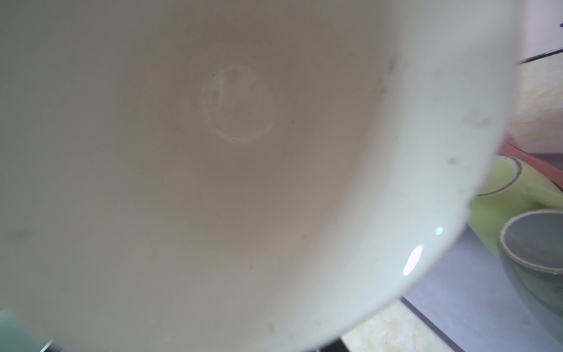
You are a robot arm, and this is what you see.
How far apart sideways are the gripper tips and the mug located at (501, 192), and in what direction?
(A) 9 inches left (B) 9 inches right
Answer: B
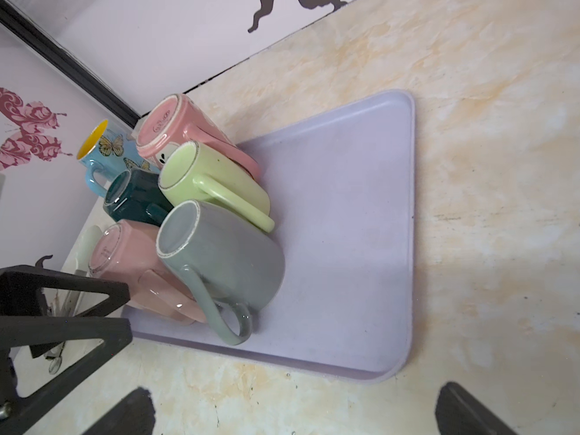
How far apart sideways are the gripper tips and the grey ceramic mug located at (228, 262), and in what direction?
(A) 2 inches left (B) 2 inches right
Answer: A
